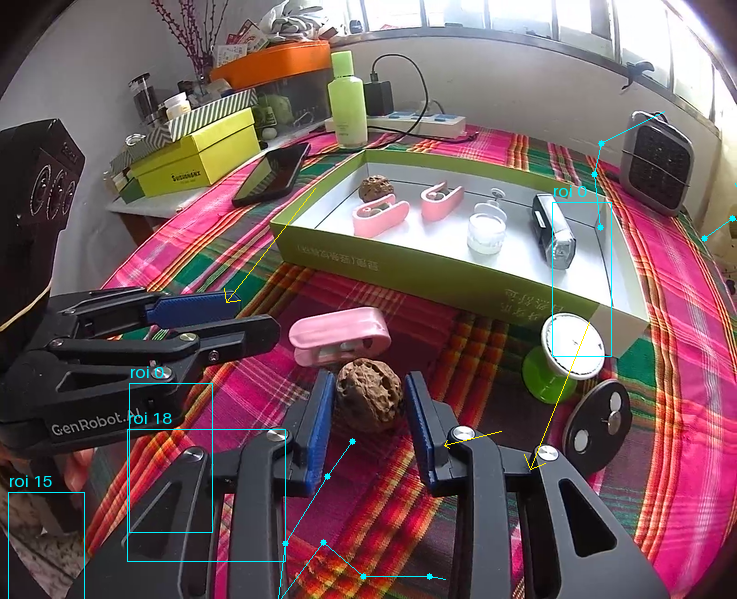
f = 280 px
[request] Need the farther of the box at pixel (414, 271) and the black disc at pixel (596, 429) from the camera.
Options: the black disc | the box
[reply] the box
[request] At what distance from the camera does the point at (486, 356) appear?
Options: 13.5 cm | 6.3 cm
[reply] 13.5 cm
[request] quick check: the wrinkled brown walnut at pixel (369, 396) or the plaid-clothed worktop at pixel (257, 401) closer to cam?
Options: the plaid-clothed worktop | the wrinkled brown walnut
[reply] the wrinkled brown walnut
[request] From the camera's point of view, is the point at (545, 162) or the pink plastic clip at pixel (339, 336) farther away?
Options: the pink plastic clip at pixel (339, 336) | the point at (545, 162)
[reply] the point at (545, 162)
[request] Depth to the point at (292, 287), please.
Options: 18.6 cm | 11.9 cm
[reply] 18.6 cm
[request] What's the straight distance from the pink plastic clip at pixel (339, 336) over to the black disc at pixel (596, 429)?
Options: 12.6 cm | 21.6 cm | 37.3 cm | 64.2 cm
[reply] 12.6 cm
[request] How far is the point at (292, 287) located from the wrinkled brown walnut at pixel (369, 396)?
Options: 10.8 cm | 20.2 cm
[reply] 10.8 cm
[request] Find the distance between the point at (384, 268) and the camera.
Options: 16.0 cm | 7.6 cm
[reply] 16.0 cm
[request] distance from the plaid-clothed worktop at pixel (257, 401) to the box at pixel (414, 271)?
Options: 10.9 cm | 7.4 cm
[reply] 10.9 cm
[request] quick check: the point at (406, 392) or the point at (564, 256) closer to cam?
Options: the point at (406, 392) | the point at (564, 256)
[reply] the point at (406, 392)
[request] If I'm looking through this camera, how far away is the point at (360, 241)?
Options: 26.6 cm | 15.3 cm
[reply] 15.3 cm
